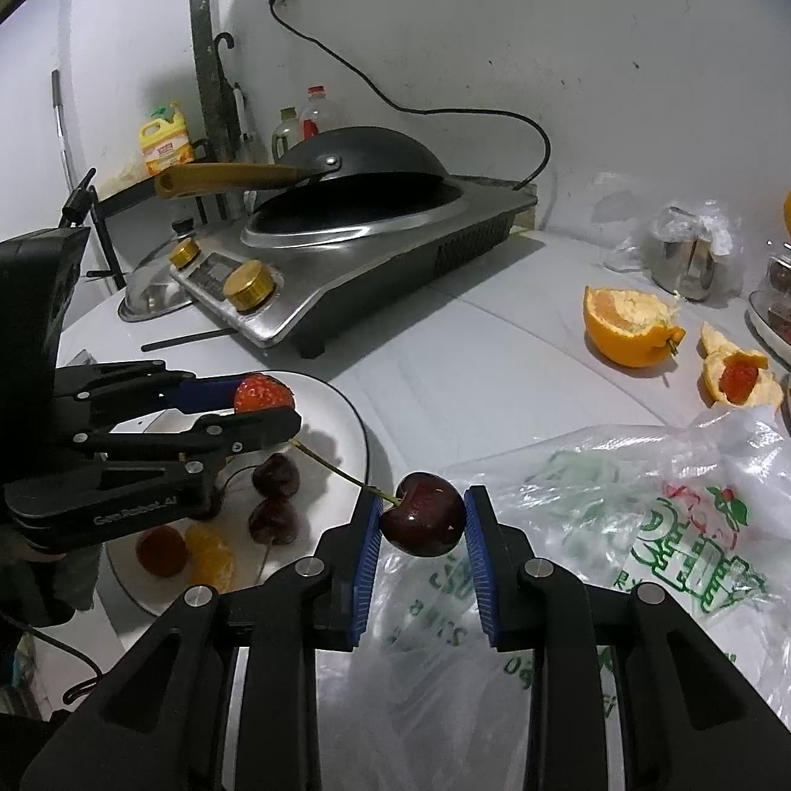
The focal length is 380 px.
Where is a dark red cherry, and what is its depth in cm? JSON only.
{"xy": [424, 515], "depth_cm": 10.8}
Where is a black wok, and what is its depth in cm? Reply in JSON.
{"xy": [366, 165], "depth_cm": 39.1}
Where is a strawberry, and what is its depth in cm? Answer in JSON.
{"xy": [263, 393], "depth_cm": 17.8}
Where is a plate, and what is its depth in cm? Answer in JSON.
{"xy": [348, 420], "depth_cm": 21.9}
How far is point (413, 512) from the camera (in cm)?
10.9
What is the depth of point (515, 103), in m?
0.429
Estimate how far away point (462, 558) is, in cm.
18.2
